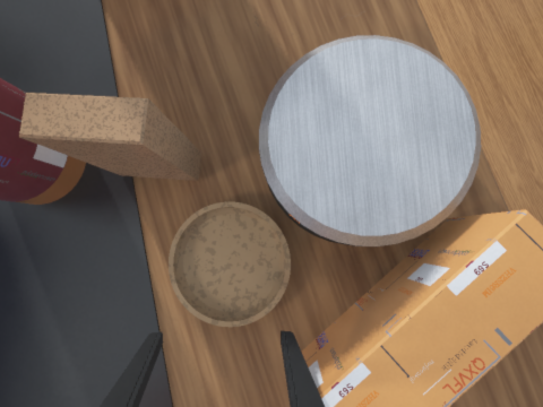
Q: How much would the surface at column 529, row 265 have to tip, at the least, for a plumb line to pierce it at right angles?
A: About 0°.
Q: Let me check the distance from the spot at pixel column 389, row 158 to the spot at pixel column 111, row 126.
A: About 3.8 in.
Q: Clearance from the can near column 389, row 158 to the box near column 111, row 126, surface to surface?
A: About 1.2 in.
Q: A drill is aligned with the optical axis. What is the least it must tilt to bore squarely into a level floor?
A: About 6°.
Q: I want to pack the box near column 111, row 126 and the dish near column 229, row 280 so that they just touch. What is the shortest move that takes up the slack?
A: About 0.6 in.
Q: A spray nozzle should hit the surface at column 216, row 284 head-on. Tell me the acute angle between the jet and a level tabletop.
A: About 90°.
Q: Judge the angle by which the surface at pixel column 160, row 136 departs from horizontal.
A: About 90°.
